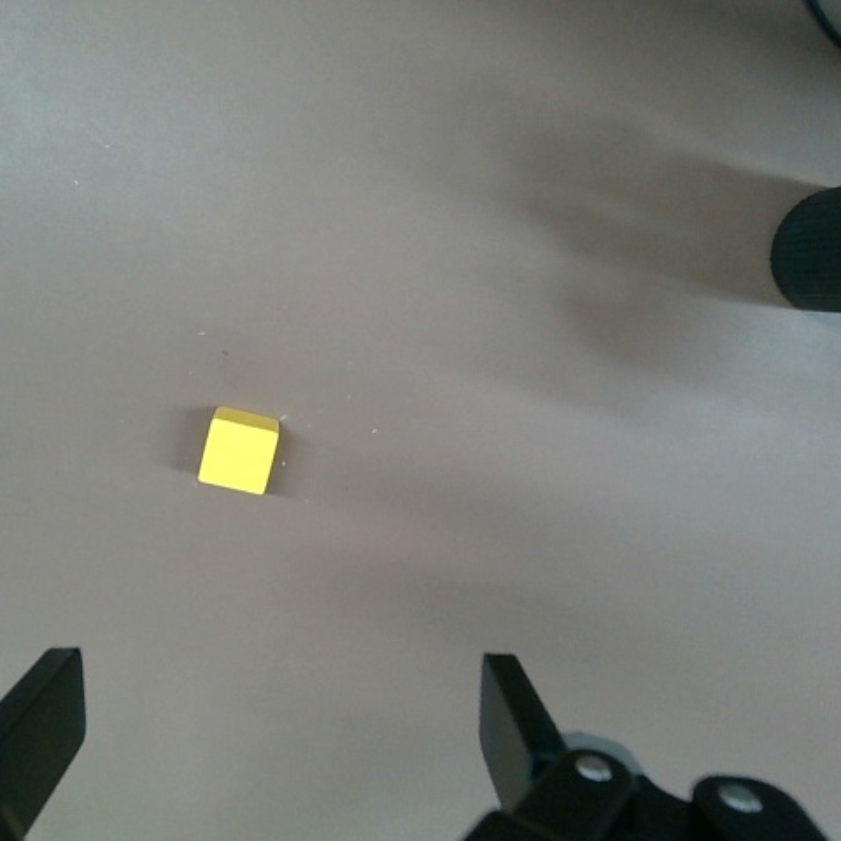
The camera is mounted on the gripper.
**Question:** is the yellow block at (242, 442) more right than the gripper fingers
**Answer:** no

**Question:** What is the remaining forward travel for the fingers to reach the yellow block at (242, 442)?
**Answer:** 0.331 metres

